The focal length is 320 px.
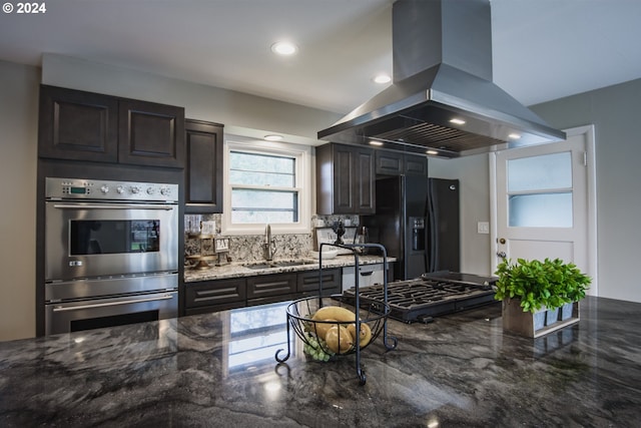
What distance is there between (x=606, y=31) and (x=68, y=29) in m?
3.43

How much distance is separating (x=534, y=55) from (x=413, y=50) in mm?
1443

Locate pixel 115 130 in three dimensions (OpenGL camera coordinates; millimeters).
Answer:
(-1472, 598, -2322)

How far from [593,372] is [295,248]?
2906 millimetres

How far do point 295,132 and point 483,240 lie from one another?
258cm

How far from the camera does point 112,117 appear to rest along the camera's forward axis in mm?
2318

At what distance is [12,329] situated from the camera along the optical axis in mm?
2434

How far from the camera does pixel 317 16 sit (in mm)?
1896

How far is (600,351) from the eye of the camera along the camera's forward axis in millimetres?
1036

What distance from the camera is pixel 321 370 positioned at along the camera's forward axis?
91 cm

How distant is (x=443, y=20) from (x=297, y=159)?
240cm

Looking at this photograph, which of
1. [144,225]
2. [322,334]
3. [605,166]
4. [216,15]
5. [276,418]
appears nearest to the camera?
[276,418]

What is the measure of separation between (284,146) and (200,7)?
1841 mm

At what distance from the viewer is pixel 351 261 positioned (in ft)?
11.0

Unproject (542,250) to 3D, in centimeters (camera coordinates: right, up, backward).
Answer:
(235, -38, -343)

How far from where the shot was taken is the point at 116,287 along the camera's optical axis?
2.24 m

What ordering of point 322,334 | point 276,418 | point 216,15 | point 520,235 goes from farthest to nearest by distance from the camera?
point 520,235, point 216,15, point 322,334, point 276,418

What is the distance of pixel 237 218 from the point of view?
3.32 m

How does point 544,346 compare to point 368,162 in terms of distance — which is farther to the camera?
point 368,162

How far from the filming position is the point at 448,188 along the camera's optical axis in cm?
401

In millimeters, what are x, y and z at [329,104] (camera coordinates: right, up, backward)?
(90, 1153, -3412)

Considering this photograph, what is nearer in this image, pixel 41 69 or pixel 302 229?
pixel 41 69

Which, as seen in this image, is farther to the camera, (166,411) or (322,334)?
(322,334)
